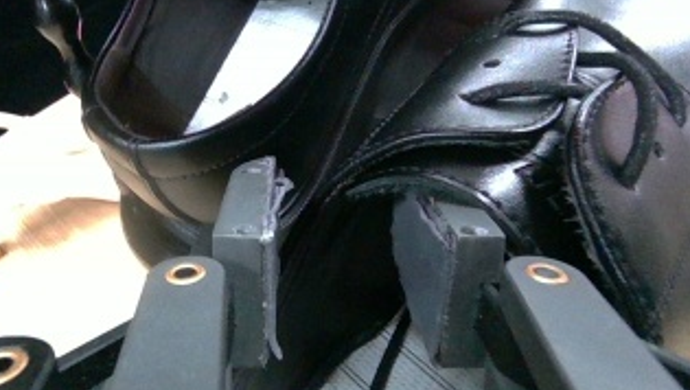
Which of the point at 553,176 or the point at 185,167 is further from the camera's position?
the point at 185,167

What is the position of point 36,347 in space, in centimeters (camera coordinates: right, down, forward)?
(-3.9, 2.0, 5.8)

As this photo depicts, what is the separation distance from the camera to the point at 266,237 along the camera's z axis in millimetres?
80

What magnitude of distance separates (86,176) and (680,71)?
1.080ft

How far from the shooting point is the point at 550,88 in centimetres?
9.5

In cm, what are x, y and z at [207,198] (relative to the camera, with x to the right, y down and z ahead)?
(-4.5, 0.1, 15.0)

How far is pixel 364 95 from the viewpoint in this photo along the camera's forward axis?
18.5 centimetres

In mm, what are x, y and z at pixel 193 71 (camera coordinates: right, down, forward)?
(-65, -54, 199)

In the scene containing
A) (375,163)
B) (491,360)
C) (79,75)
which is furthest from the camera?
(79,75)

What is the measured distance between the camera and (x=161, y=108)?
184 mm

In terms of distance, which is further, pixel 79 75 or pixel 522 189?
pixel 79 75

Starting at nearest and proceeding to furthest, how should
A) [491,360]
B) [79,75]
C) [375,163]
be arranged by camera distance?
[491,360] → [375,163] → [79,75]

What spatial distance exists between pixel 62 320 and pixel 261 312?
28.3cm

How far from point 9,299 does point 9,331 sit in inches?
1.00

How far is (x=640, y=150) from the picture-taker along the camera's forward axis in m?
0.094

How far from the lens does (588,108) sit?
0.092m

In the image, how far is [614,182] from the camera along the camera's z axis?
9.1cm

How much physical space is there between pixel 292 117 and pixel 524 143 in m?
0.080

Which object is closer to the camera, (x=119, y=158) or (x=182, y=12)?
(x=119, y=158)

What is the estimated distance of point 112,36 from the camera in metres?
0.161

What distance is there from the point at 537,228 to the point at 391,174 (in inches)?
1.09

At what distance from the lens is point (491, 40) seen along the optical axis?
12.4cm

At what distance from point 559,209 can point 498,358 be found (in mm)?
31
